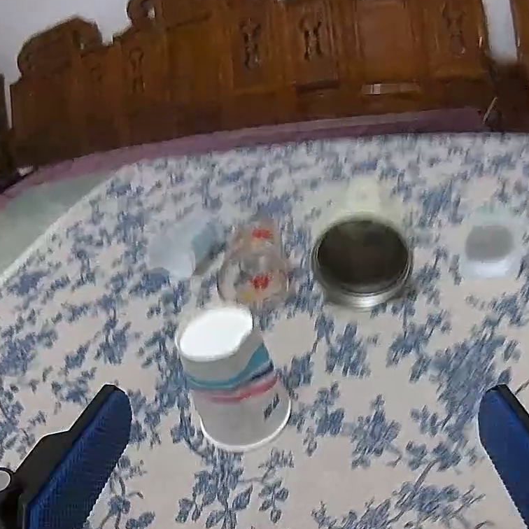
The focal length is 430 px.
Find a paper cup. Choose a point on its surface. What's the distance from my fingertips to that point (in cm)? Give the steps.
Where the fingertips would meet: pixel (308, 389), depth ≈ 12.9 cm
Paper cup: pixel (238, 397), depth ≈ 26.3 cm
Forward = object depth - fingertip depth = 26.3 - 12.9 = 13.4 cm
Right of the fingertips ≈ -4.3 cm
Down from the fingertips ≈ 4.4 cm
Straight-line distance = √(forward² + right² + down²) = √(13.4² + (-4.3)² + 4.4²) = 14.7 cm
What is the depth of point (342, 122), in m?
1.349
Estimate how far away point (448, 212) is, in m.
0.527
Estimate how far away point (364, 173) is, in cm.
67.1
